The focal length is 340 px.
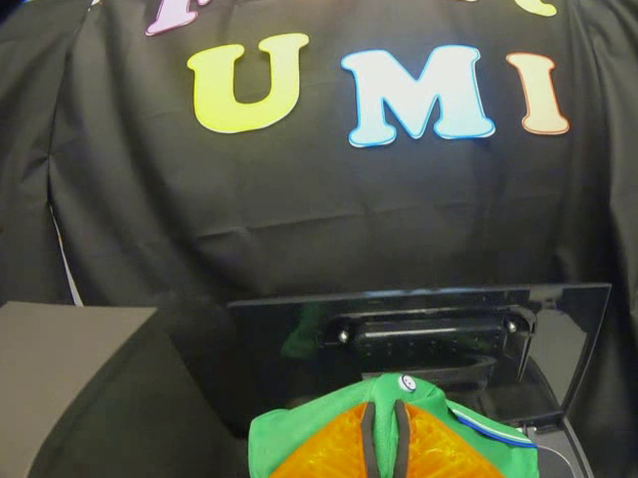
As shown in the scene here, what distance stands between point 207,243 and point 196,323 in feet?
0.944

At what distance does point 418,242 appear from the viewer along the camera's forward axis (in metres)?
0.824

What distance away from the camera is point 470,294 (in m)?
0.254

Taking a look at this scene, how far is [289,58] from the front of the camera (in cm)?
77.8

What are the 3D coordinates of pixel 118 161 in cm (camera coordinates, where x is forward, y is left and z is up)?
(80.2, 58.0, 26.2)

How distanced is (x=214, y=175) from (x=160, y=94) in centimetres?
33.9

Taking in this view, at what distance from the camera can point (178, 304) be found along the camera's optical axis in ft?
3.029

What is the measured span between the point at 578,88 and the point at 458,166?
515 millimetres

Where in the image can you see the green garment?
(392, 391)

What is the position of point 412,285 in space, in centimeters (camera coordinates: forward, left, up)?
(85.2, -24.4, -13.9)

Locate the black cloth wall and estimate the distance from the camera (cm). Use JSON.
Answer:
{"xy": [343, 218], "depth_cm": 83.6}

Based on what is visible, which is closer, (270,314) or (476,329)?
(476,329)

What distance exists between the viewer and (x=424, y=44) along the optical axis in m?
0.711

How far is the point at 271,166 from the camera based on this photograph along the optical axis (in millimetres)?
834

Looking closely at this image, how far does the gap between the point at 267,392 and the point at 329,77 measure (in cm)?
80.7

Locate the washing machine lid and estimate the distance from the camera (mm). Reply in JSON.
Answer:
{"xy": [435, 340], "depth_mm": 270}

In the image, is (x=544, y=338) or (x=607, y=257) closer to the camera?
(x=544, y=338)

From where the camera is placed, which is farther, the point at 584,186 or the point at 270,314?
the point at 584,186

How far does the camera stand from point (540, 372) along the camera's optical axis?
0.263m

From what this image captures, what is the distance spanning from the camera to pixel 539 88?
694 millimetres
